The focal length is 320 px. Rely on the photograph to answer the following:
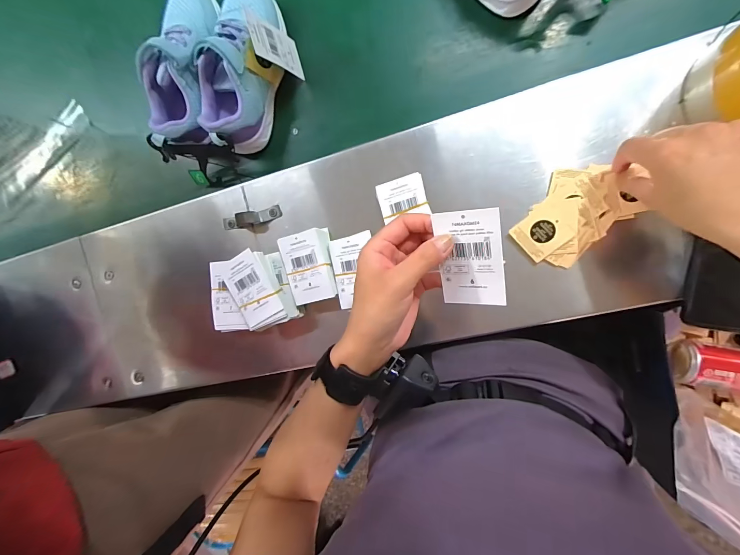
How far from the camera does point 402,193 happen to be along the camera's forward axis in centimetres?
35.0

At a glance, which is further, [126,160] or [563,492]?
[126,160]

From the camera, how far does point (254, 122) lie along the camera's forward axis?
0.375m

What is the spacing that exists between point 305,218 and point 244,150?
0.109m

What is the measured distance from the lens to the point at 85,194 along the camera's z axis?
47.2cm

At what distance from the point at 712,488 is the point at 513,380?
21.0 centimetres

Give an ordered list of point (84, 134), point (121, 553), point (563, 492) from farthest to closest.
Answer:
point (84, 134) → point (121, 553) → point (563, 492)

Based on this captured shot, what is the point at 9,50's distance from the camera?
780mm

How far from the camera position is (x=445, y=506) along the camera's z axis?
0.693 ft

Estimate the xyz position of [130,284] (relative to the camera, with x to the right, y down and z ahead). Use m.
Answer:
(-0.357, 0.010, 0.482)

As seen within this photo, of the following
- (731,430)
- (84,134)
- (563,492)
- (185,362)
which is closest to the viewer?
(563,492)

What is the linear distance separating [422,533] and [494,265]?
0.585 feet

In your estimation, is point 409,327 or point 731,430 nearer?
point 409,327

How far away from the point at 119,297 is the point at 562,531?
0.563 m

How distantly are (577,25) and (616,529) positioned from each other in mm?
462

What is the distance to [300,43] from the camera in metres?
0.384

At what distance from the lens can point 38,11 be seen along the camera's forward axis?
0.865 metres

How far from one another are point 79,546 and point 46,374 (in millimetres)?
395

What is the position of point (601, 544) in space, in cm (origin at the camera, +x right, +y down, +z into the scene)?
(13.9, 16.0, 19.4)

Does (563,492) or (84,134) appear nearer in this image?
(563,492)

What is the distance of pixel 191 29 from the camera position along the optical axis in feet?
1.185

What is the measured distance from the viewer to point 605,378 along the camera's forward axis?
0.372 m

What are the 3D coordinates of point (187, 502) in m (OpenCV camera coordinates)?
(-0.215, 0.266, 0.381)
